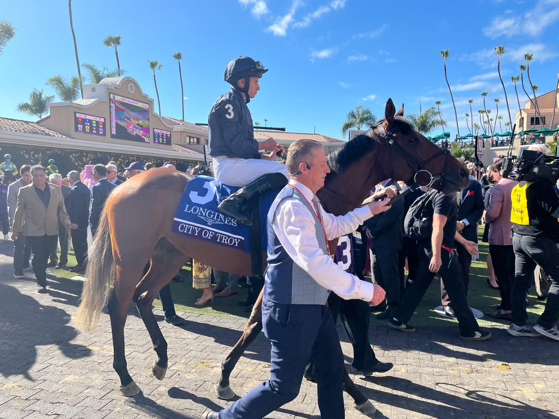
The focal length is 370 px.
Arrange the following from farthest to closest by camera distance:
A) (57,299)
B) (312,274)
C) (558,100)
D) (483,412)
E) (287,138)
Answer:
1. (558,100)
2. (287,138)
3. (57,299)
4. (483,412)
5. (312,274)

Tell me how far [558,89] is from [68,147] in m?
71.5

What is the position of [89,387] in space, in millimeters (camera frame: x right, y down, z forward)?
(-1736, 1628, 3346)

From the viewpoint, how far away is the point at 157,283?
3.94m

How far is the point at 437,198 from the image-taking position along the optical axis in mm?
4238

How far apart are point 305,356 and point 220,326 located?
10.5 ft

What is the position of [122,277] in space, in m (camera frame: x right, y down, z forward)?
(-1.49, 0.65, 3.48)

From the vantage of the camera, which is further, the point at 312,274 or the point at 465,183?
the point at 465,183

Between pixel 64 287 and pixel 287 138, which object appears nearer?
pixel 64 287

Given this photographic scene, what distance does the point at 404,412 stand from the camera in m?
2.93

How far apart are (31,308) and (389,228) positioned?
550cm

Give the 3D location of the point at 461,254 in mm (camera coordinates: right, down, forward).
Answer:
(2559, 632, 5148)

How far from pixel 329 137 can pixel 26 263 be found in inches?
1926

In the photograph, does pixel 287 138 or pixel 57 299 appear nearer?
pixel 57 299

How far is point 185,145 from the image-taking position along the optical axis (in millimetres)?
36438

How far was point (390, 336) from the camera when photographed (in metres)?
4.59

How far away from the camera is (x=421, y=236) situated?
4523 millimetres

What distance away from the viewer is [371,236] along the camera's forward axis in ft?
17.2

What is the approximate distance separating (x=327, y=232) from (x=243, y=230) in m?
0.90

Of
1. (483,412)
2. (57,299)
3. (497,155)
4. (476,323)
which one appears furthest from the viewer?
(497,155)

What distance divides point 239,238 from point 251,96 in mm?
1352

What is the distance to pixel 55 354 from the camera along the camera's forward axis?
4.04 meters

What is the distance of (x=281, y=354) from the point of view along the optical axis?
1.96m
